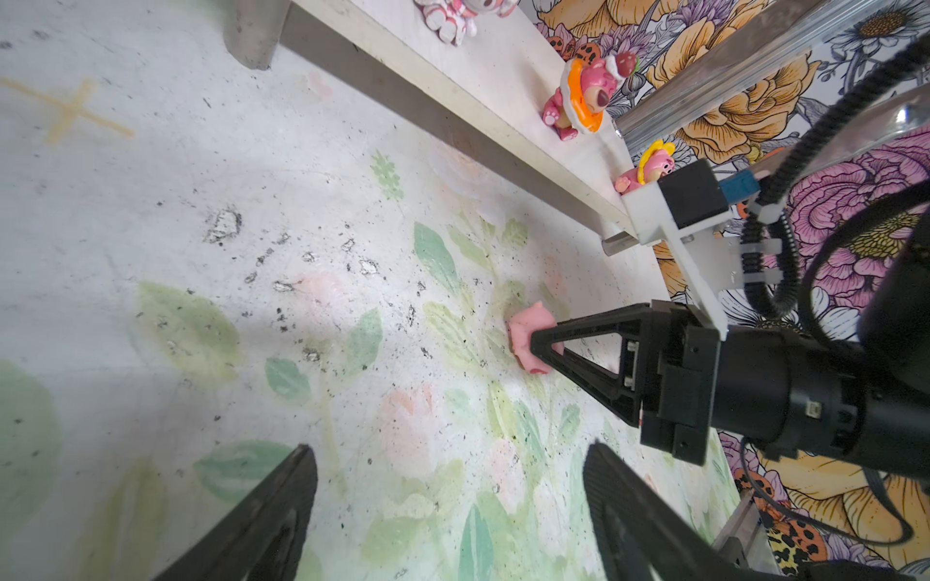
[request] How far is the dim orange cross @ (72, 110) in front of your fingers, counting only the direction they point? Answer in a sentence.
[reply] Projected onto the approach axis, the distance from the fingertips to the dim orange cross @ (72, 110) comes to 7.5 centimetres.
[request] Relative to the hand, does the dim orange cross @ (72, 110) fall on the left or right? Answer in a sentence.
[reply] In this image, the dim orange cross @ (72, 110) sits on the gripper's left.
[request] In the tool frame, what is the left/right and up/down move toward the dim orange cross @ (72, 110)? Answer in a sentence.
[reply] To line the gripper up with the dim orange cross @ (72, 110) in its own frame, it should move 14.0 centimetres left and 8.6 centimetres up.
